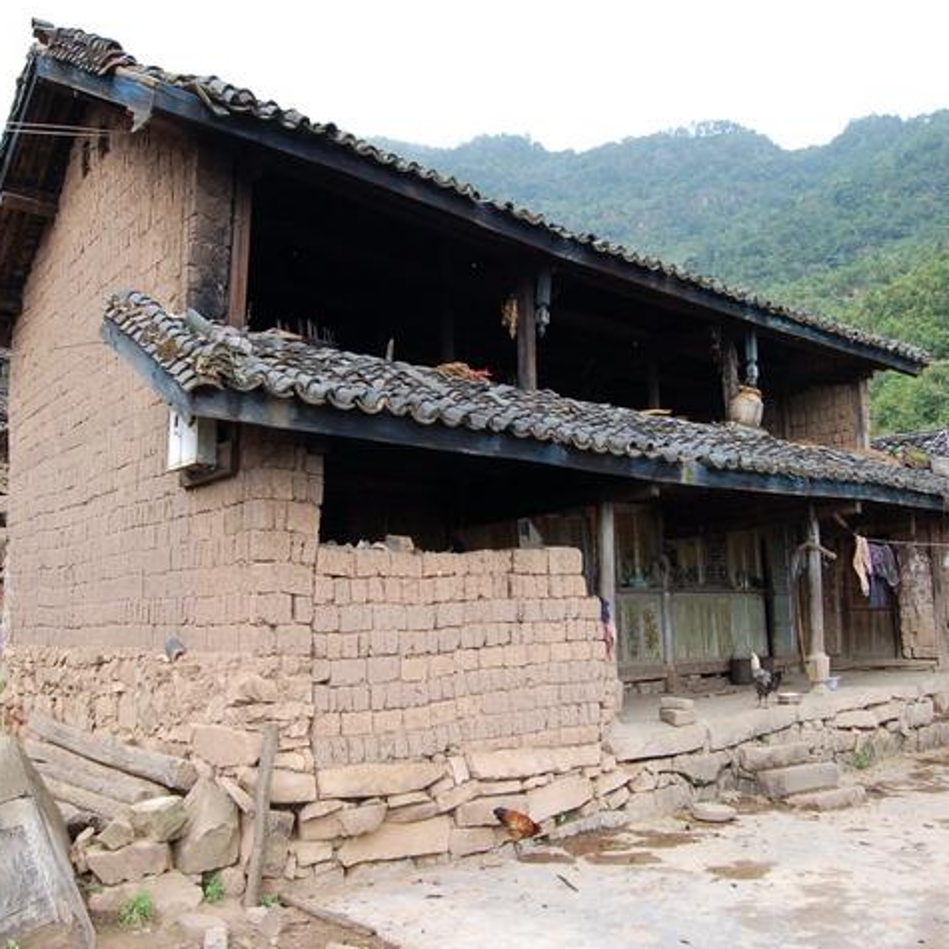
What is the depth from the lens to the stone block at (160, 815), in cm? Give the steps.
Opposite edges: (127, 818), (187, 818)
Real size parallel to the image plane ≈ 35.7 cm
Size in pixels = 187 − 127 = 60 px
Focal length ≈ 970 px
Depth = focal length × real size / size in pixels = 970 × 35.7 / 60 = 577.1 cm
